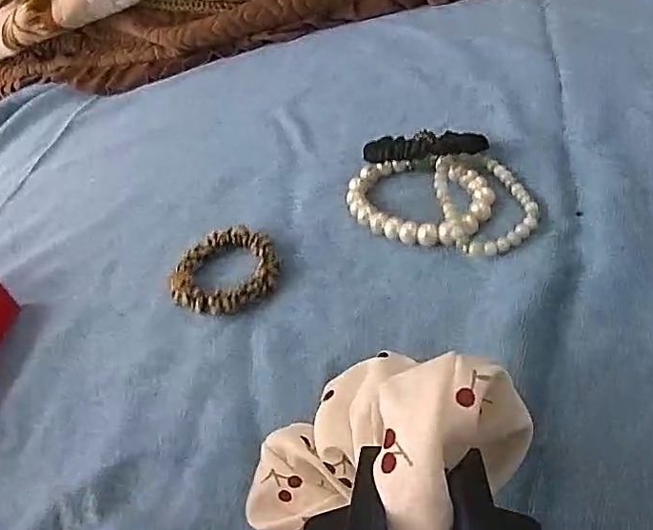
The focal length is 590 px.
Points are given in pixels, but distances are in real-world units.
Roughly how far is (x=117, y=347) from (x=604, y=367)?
224mm

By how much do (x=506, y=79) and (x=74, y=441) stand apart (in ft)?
1.00

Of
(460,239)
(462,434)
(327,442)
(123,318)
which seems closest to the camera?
(462,434)

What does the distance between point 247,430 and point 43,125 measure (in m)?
0.55

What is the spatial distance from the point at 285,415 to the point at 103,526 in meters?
0.09

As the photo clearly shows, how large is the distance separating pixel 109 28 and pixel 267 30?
205 millimetres

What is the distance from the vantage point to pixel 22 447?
255 millimetres

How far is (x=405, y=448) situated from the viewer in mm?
111

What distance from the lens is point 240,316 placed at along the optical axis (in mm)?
262

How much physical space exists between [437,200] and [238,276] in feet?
0.34

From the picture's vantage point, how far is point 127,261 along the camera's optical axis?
0.33m

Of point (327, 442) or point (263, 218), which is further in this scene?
point (263, 218)

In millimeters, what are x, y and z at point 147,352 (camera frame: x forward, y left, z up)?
(268, 86, -40)

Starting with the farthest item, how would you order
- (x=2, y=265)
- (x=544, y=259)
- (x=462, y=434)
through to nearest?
1. (x=2, y=265)
2. (x=544, y=259)
3. (x=462, y=434)

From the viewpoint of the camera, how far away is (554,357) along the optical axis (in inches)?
7.26

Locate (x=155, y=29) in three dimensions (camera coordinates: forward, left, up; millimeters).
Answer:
(557, 183, 244)

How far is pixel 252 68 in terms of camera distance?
1.606 feet

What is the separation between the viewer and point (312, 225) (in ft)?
0.95

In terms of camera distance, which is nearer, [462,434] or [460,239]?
[462,434]

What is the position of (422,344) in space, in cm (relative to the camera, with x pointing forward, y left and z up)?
(21.2, -3.5, -2.9)

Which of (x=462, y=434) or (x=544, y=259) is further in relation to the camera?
(x=544, y=259)

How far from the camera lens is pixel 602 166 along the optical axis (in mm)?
243

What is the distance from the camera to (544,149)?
0.27m
